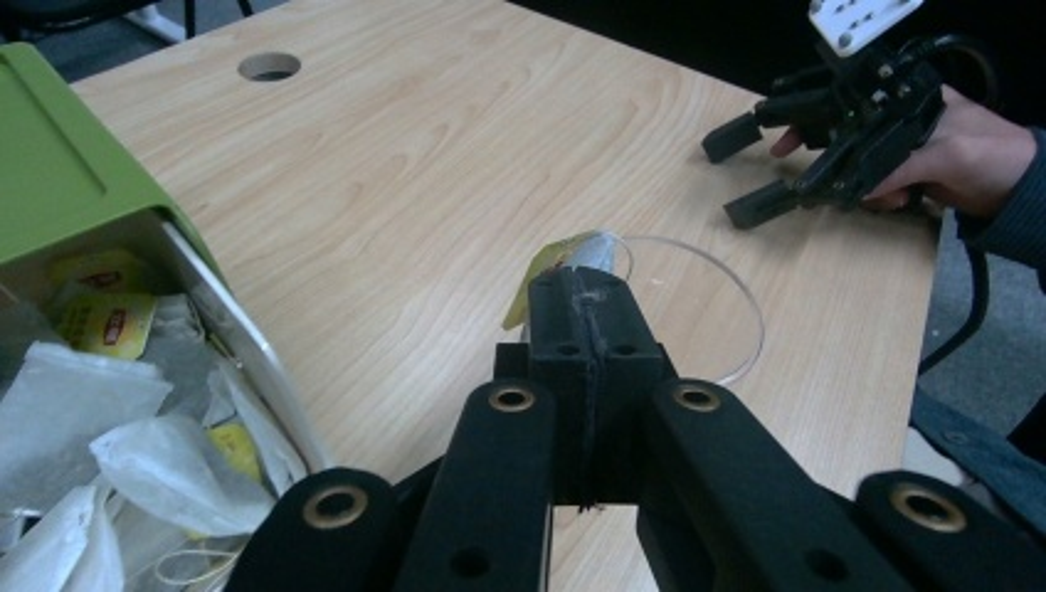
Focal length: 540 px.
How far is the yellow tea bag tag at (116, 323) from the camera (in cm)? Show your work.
Physical span: about 3.2 cm
Edge pixels: (65, 313), (148, 329)
Span in pixels = sqrt((148 - 65)^2 + (329 - 313)^2) = 85 px
Depth = focal length * physical span / span in pixels = 540 * 3.2 / 85 = 20.3 cm
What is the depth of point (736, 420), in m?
0.071
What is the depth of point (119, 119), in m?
0.386
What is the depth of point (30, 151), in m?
0.164
